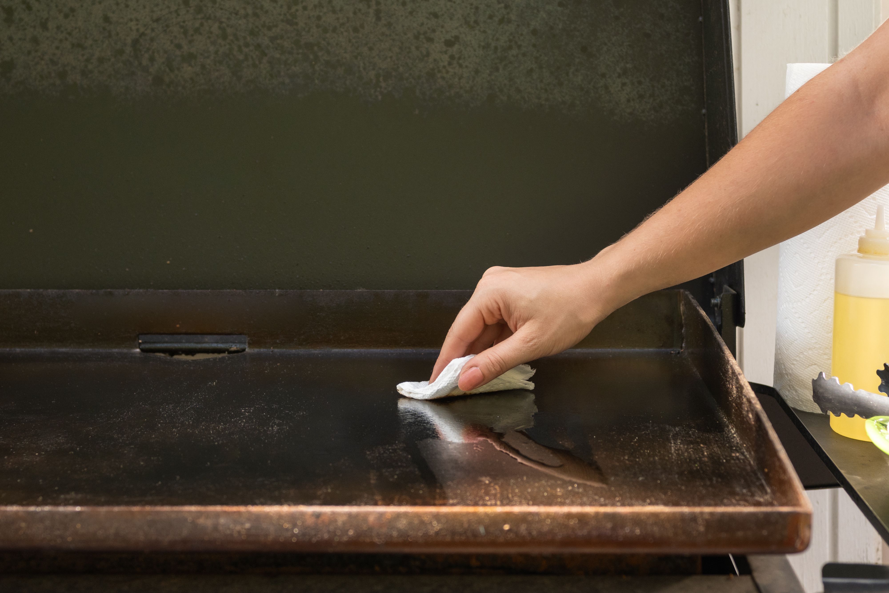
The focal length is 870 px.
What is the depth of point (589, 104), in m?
0.692
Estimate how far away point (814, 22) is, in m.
0.712
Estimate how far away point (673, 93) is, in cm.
68.6
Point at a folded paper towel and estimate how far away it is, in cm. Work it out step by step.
Location: (453, 379)
Endpoints: (397, 388), (533, 373)
Span in pixels = sqrt((533 - 397)**2 + (388 - 373)**2) = 137 px
Actual span ~ 8.7 cm
Depth = focal length * actual span / span in pixels = 870 * 8.7 / 137 = 55.2 cm
